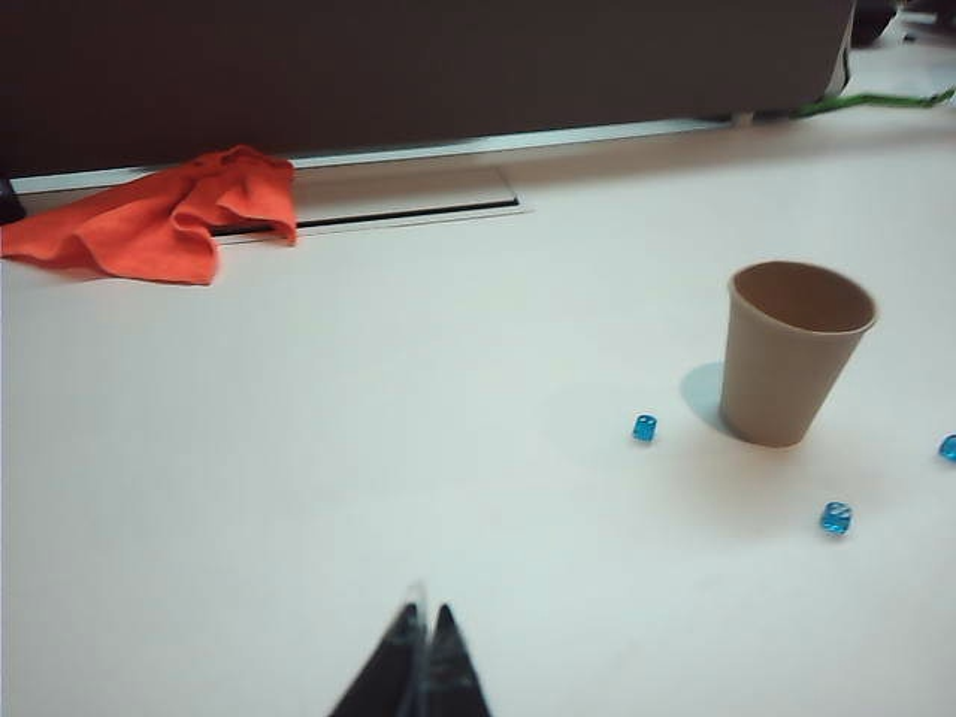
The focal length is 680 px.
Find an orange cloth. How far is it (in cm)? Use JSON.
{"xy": [144, 227], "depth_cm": 60.1}
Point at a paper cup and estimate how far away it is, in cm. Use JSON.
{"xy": [801, 351], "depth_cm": 35.5}
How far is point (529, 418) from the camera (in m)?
0.43
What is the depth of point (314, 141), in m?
0.71
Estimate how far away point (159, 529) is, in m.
0.37
